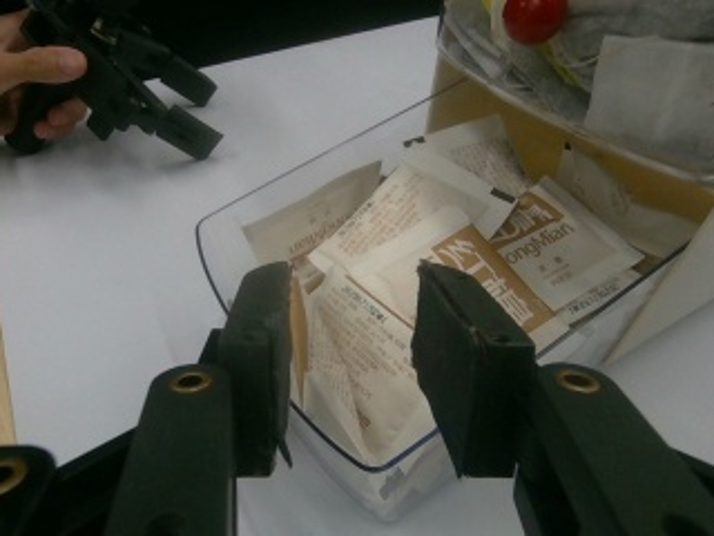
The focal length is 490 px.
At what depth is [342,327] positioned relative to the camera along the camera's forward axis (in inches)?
6.58

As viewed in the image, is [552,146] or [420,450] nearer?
[420,450]

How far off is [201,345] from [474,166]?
14.7 cm

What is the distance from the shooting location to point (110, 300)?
0.236m

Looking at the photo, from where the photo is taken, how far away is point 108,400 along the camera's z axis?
197 mm

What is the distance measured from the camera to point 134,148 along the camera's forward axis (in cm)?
33.3

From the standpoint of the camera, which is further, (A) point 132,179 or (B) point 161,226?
(A) point 132,179

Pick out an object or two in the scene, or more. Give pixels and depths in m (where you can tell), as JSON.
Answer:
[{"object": "red knob", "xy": [536, 18]}, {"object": "sachets", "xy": [396, 244], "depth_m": 0.181}]

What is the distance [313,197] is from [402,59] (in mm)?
312

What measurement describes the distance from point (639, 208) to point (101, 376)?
23.3 centimetres

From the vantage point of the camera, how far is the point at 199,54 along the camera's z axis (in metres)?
0.475

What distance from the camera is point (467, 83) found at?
0.734 ft

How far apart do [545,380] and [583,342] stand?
98mm

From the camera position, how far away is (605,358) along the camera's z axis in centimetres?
19.6

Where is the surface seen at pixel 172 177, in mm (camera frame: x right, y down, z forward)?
(-123, -60, 312)

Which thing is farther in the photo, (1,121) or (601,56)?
(1,121)

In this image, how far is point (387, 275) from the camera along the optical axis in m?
0.175

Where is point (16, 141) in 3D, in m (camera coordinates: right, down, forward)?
(-0.232, -0.086, 0.308)
